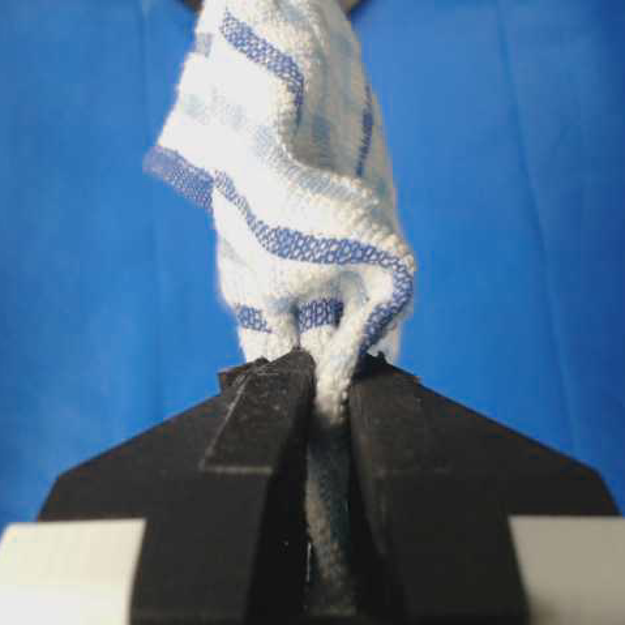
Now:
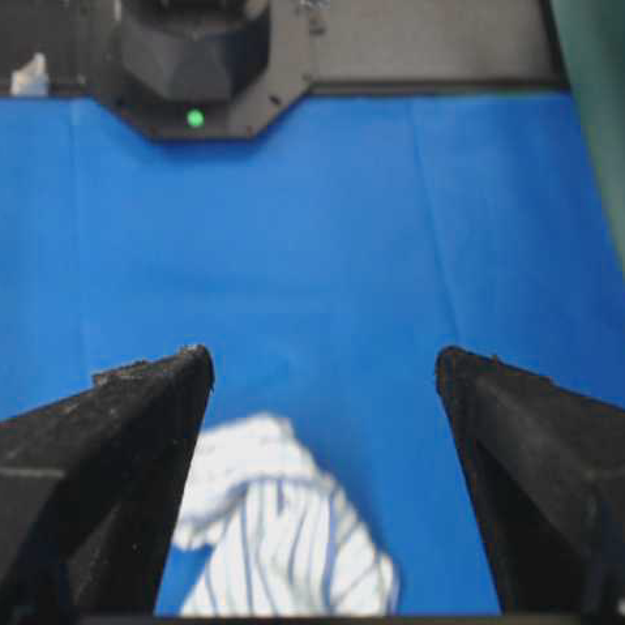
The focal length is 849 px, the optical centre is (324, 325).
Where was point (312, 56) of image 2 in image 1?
out of view
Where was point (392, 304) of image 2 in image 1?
[464, 192]
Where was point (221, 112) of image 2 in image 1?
out of view
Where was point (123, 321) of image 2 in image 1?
[184, 206]
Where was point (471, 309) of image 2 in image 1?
[549, 198]
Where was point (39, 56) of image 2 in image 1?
out of view
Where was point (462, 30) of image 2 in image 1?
out of view
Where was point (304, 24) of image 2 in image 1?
out of view
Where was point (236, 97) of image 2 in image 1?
out of view
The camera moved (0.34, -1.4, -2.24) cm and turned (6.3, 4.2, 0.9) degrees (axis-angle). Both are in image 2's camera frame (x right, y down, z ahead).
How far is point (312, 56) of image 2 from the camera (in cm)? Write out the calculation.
In image 1: out of view, so can't triangulate
Depth ≈ 75.3 cm
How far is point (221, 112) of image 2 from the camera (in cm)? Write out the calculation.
In image 1: out of view, so can't triangulate
Depth ≈ 69.8 cm
